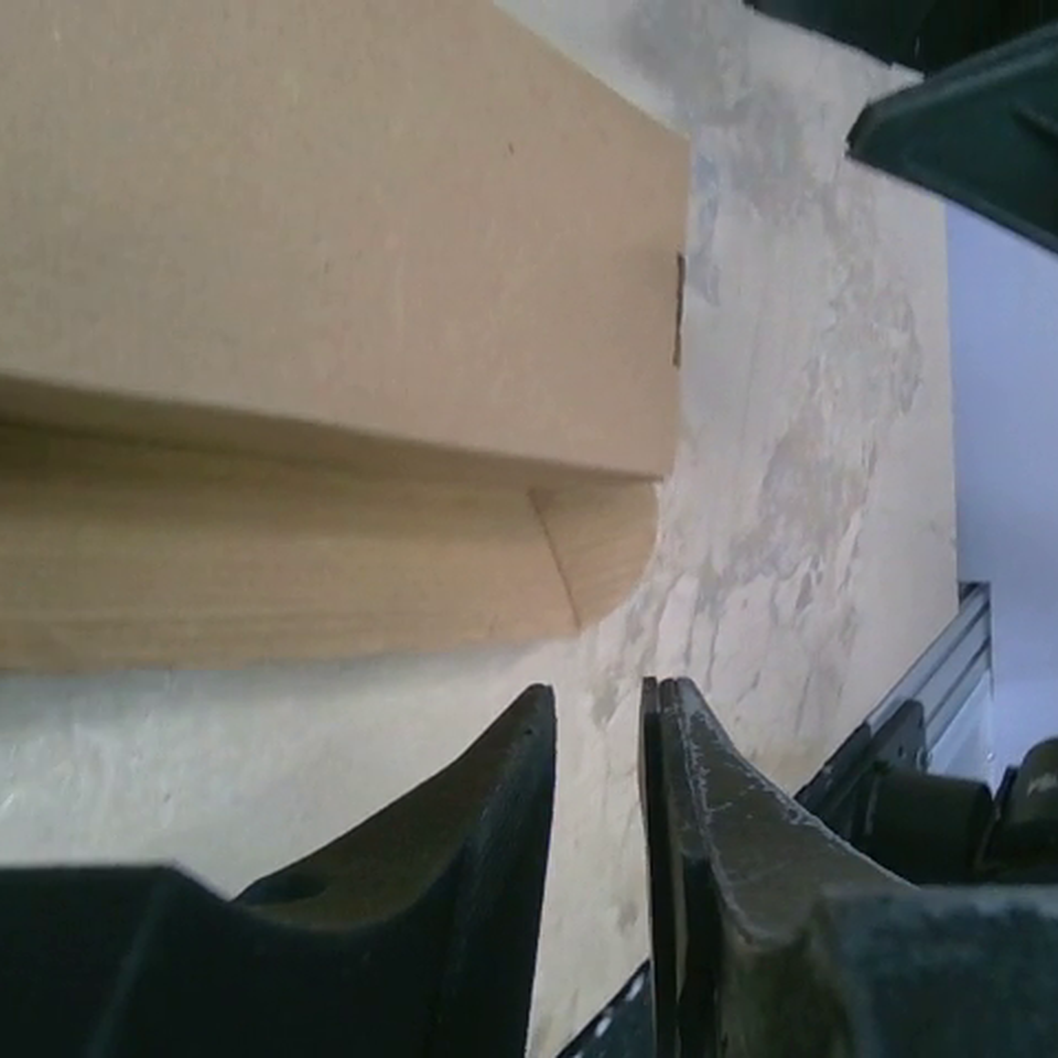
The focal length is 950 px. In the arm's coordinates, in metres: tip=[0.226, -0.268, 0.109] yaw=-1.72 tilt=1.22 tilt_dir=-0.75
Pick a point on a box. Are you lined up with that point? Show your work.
Box: pixel (197, 274)
Going straight down, the gripper lands at: (299, 665)
Offset right in the image ≈ -0.044 m
Offset up in the image ≈ 0.062 m
Image right, in the arm's axes = (cos(yaw), sin(yaw)) = (cos(-1.72), sin(-1.72)) = (-0.149, -0.989)
Image up, in the arm's axes = (-sin(yaw), cos(yaw)) = (0.989, -0.149)
Move = offset right · image right + offset up · image up = -0.044 · (-0.149, -0.989) + 0.062 · (0.989, -0.149) = (0.068, 0.034) m
New position = tip + move = (0.226, -0.268) + (0.068, 0.034) = (0.294, -0.234) m
Length of the move = √(0.068² + 0.034²) = 0.076 m
Lined up (within 0.02 m)? 0.076 ≥ 0.02, so no
